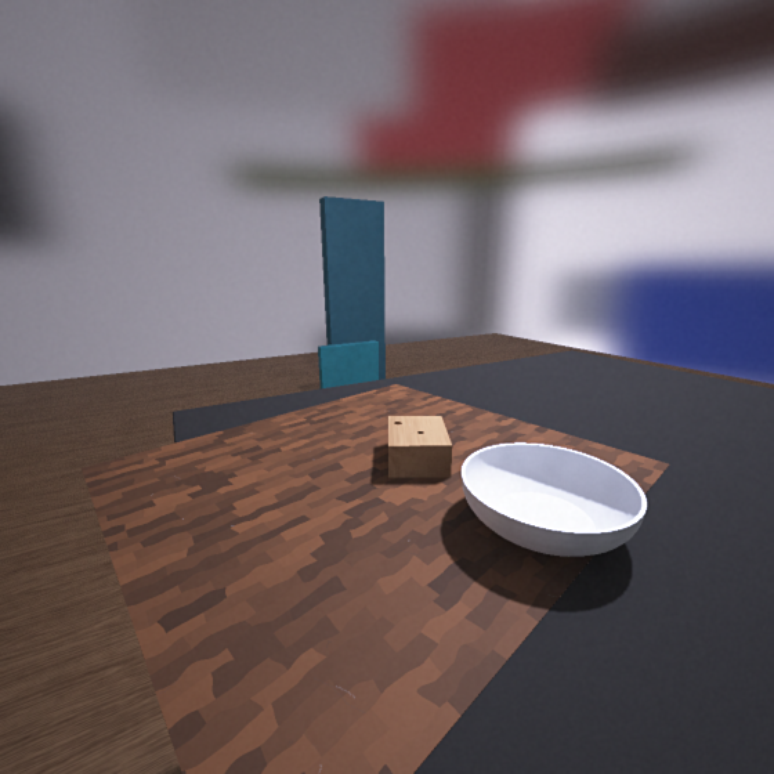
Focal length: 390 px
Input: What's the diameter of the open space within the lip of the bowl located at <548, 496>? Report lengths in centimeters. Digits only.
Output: 11.8
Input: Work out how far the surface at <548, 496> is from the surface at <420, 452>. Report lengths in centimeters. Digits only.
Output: 11.1
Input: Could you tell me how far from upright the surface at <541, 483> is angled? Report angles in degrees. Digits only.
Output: 54
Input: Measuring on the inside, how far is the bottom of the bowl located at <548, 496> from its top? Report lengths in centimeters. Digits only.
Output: 3.3
